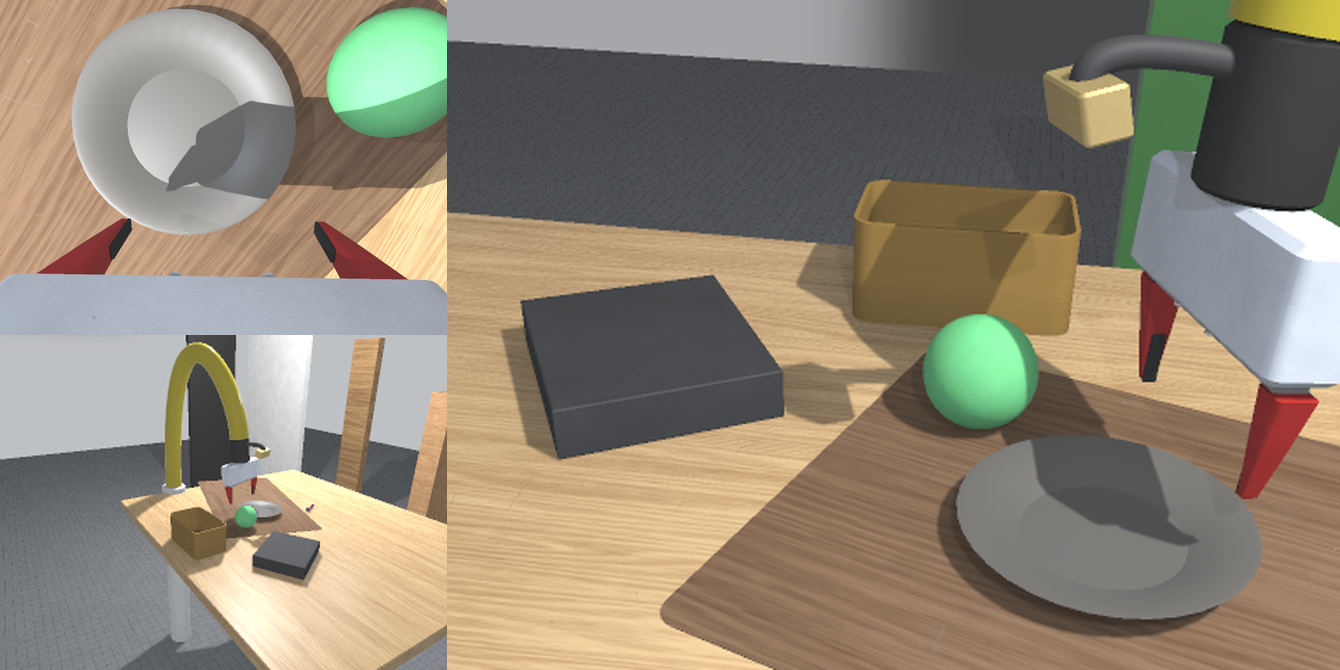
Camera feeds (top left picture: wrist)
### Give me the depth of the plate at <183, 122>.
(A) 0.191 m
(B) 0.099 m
(A) 0.191 m

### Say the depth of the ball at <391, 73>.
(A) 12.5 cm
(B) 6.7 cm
(A) 12.5 cm

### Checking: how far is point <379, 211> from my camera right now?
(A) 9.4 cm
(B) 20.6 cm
(B) 20.6 cm

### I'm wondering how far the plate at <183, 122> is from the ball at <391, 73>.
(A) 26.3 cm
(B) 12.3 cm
(B) 12.3 cm

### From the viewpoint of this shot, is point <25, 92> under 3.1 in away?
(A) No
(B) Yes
(A) No

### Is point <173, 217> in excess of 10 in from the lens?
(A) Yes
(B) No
(B) No

